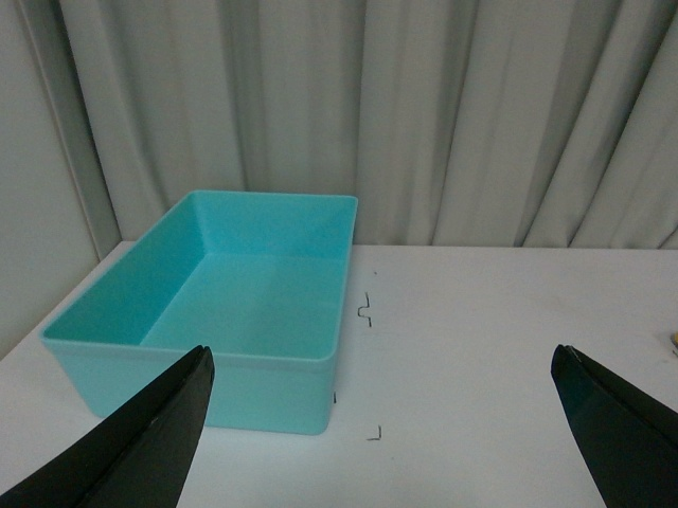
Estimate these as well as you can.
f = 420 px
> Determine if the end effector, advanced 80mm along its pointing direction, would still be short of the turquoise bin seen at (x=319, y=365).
yes
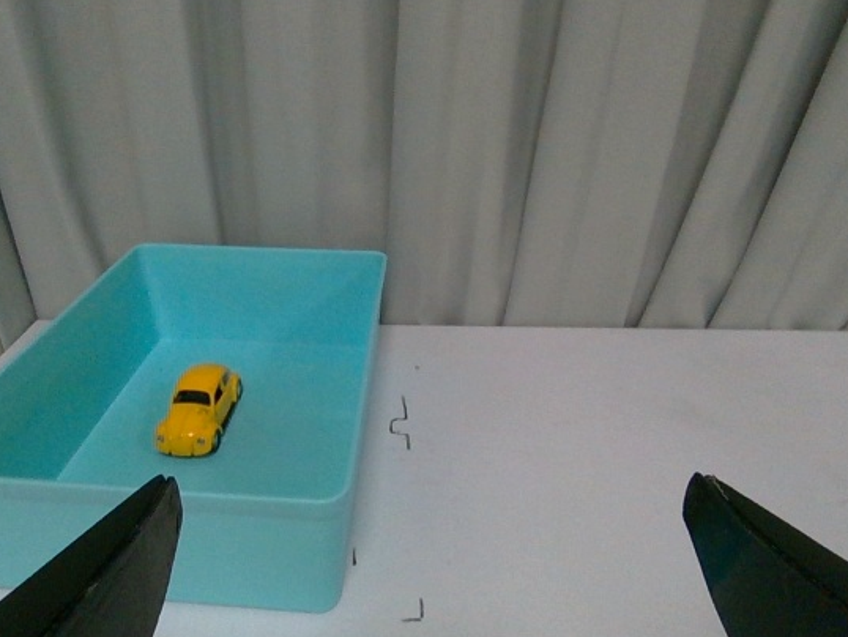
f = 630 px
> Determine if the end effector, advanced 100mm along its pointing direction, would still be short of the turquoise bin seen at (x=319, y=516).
yes
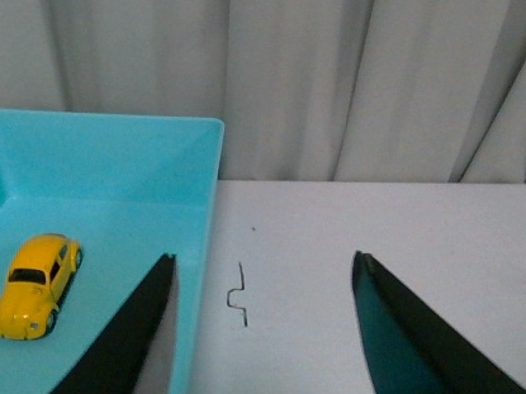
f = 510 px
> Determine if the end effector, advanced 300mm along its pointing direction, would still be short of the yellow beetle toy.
no
